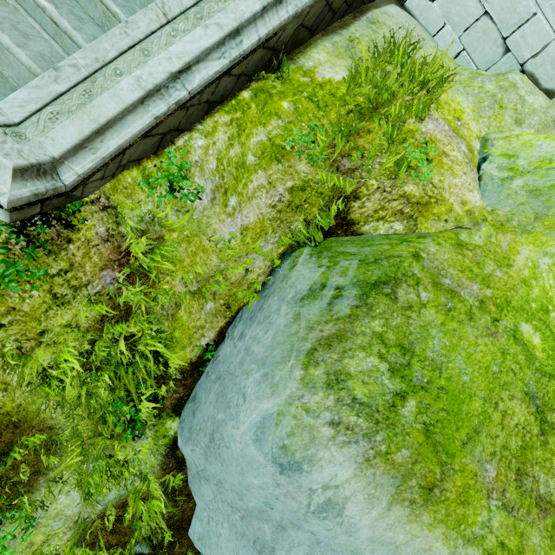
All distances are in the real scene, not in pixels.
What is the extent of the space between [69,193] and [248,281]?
5.96 feet

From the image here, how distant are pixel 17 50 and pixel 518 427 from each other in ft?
16.0

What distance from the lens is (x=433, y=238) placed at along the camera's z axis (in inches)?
115

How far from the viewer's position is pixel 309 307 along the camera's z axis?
8.57 ft

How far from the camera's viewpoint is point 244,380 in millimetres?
2490

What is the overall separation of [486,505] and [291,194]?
3.17 metres

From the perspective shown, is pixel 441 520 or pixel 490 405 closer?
pixel 441 520

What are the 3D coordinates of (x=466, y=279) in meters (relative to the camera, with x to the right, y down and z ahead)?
(1.90, 0.02, 2.79)

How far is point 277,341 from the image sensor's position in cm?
253

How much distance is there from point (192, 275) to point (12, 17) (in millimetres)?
2426

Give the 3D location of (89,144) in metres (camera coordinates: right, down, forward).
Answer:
(-1.44, -1.02, 2.13)

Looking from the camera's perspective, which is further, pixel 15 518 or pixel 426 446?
pixel 15 518

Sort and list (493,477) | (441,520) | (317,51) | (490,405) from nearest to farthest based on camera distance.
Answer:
(441,520) → (493,477) → (490,405) → (317,51)

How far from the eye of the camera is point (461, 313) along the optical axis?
2.61 m

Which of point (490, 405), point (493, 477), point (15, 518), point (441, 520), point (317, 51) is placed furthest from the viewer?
point (317, 51)

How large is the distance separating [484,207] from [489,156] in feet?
2.62

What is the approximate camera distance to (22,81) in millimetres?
2143

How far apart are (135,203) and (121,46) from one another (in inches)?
46.7

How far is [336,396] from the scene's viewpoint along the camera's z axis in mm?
2125

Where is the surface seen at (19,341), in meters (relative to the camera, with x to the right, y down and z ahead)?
(-2.04, 0.50, 2.19)

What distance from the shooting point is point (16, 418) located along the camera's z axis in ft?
8.10

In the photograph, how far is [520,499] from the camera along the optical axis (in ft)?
6.97
